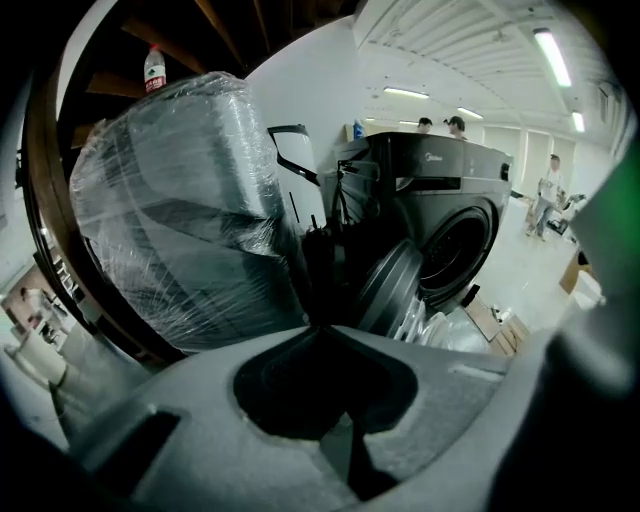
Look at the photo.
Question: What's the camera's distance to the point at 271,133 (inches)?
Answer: It's 32 inches away.

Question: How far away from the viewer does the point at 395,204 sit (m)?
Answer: Depth: 0.31 metres.

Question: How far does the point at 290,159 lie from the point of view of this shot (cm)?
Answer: The camera is 94 centimetres from the point at 290,159.

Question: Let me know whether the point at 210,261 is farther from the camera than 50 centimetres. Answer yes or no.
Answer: no

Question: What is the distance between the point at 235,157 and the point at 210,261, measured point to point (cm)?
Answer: About 24 centimetres.

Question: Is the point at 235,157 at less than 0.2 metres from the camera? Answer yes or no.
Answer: no

